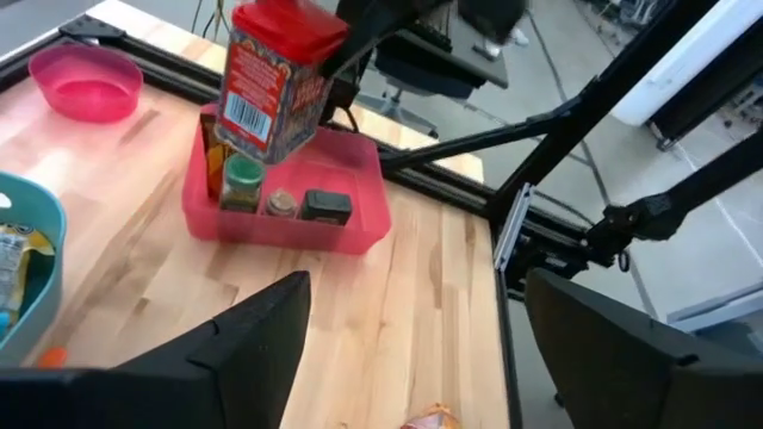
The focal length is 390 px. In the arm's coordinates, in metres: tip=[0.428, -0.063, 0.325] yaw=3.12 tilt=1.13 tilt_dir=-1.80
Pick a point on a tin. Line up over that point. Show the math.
Tin: at (277, 78)
Going straight down, the gripper lands: below the image
Gap right in the image: about -0.059 m
Gap up in the image: about 0.131 m
Image right, in the arm's axes = (cos(yaw), sin(yaw)) = (cos(3.12), sin(3.12)) = (-1.000, 0.022)
Image up, in the arm's axes = (-sin(yaw), cos(yaw)) = (-0.022, -1.000)
Move = gap right * image right + gap up * image up = -0.059 * (-1.000, 0.022) + 0.131 * (-0.022, -1.000) = (0.056, -0.132) m
Target = tip + move = (0.428, -0.063) + (0.056, -0.132) = (0.484, -0.195) m
Distance to move = sqrt(0.056^2 + (-0.132)^2) = 0.143 m
Already lined up (within 0.02 m)? 0.143 >= 0.02, so no
